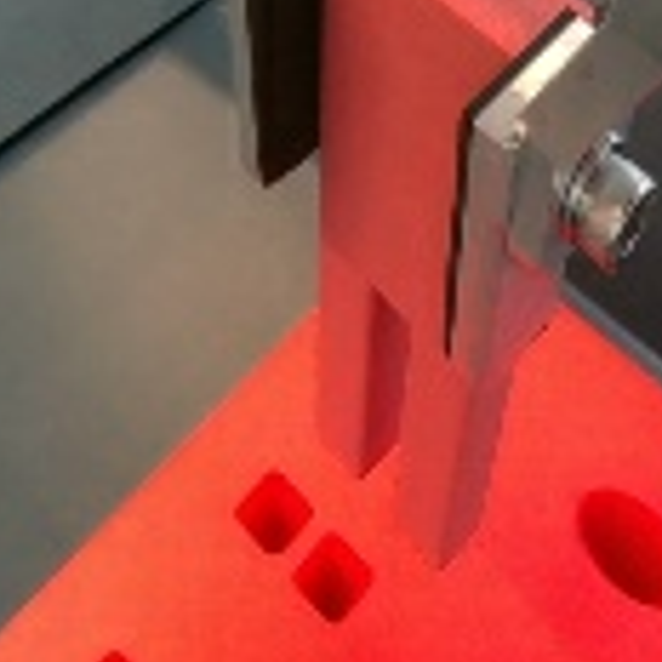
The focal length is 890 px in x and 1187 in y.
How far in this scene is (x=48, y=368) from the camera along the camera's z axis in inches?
14.17

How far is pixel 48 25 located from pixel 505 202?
0.371 metres

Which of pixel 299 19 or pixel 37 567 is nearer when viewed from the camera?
pixel 299 19

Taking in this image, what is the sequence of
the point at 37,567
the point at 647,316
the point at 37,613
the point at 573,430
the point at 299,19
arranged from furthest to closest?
the point at 647,316
the point at 37,567
the point at 573,430
the point at 37,613
the point at 299,19

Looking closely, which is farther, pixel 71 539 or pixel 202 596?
pixel 71 539

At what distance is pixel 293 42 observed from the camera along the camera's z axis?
144 millimetres

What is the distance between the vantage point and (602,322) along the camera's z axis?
1.254 feet

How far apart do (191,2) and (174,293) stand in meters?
0.150

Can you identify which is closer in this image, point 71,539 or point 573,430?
point 573,430

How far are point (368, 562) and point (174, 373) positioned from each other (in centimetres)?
12.7

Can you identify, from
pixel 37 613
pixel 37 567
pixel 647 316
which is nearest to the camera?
pixel 37 613

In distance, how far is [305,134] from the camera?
0.512 ft

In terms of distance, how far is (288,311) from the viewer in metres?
0.379

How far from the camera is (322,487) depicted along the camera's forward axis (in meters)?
0.278

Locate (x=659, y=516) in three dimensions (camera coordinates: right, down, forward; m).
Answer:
(0.104, 0.044, 0.278)

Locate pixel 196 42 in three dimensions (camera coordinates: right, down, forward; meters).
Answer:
(-0.069, -0.110, 0.465)

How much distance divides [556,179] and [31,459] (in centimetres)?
27.7

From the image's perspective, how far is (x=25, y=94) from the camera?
42.5cm

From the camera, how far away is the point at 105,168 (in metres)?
0.418

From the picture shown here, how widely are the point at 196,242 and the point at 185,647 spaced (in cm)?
17.6

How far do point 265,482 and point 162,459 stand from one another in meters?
0.074

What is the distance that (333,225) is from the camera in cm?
16.5

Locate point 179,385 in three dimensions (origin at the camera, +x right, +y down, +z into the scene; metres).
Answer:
(-0.060, 0.017, 0.358)
